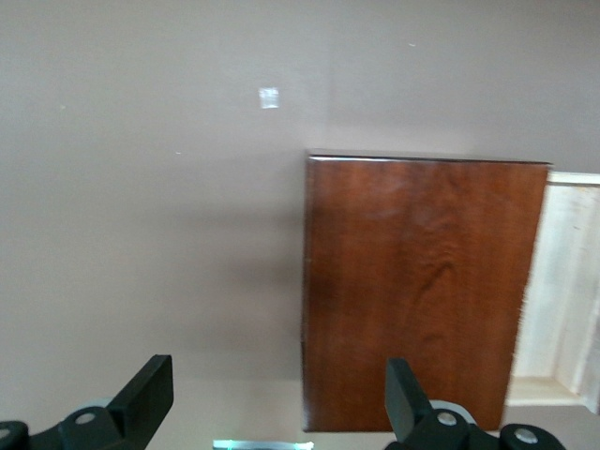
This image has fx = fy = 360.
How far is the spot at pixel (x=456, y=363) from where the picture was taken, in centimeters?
It's roughly 43.5 cm from the lens.
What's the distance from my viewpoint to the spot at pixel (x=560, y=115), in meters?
Somewhere near 0.571 m.
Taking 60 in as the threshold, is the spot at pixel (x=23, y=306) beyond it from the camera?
No
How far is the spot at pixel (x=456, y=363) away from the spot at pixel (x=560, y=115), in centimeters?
Just about 43.0 cm.
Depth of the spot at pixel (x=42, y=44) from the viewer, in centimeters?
About 52.9 cm from the camera.
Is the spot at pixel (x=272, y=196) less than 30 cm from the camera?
No
